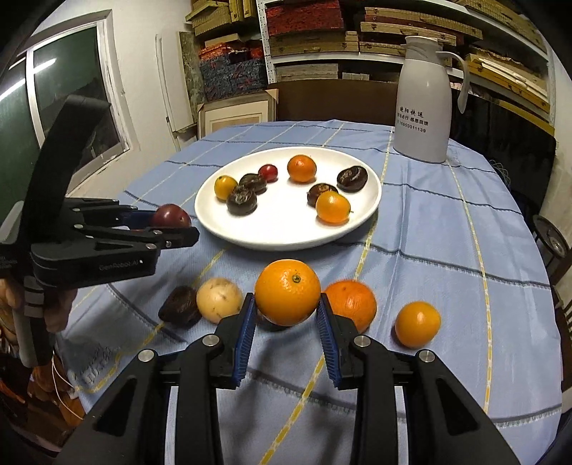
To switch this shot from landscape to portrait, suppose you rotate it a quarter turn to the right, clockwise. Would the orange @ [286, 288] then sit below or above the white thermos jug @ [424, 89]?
above
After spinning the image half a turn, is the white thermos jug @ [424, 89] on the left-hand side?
yes
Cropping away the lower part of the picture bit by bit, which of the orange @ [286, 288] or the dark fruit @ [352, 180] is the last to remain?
the dark fruit
